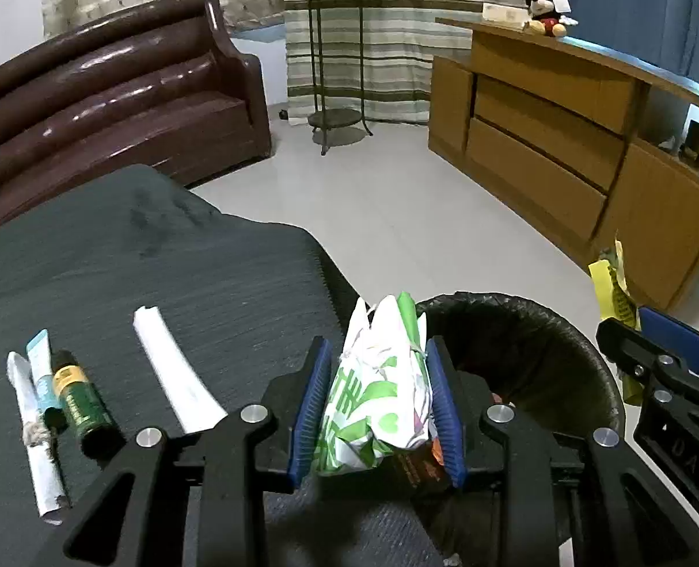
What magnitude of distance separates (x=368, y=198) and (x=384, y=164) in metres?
0.283

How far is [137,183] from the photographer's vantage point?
361 mm

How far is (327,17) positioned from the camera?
143.0 centimetres

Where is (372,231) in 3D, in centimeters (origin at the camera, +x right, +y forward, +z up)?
(7.6, 116.2, 17.2)

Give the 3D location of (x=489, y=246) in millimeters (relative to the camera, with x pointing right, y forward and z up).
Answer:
(442, 1062, 113)

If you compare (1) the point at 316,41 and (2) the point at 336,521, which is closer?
(2) the point at 336,521

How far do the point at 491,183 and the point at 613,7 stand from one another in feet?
3.026

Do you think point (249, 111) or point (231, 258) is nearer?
point (231, 258)

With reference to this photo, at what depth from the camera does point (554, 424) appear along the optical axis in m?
0.262

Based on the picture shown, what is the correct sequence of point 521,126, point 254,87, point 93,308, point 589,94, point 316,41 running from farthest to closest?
point 316,41 → point 254,87 → point 521,126 → point 589,94 → point 93,308

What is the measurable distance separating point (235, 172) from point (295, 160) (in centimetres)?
28.7

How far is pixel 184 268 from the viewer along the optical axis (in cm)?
21.2

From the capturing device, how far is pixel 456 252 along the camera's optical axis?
3.481 feet

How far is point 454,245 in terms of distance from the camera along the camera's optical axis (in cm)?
108.1

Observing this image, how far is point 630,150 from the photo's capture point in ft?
2.035

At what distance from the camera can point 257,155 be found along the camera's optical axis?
157.2 centimetres

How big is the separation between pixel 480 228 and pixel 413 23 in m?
1.148

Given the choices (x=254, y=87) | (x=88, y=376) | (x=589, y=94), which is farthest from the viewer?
(x=254, y=87)

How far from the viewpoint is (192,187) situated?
1.460m

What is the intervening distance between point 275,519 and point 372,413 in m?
0.067

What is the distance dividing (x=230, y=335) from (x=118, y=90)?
1897 millimetres

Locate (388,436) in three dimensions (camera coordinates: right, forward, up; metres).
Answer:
(0.009, 0.082, -0.038)

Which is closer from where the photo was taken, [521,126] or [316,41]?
[521,126]
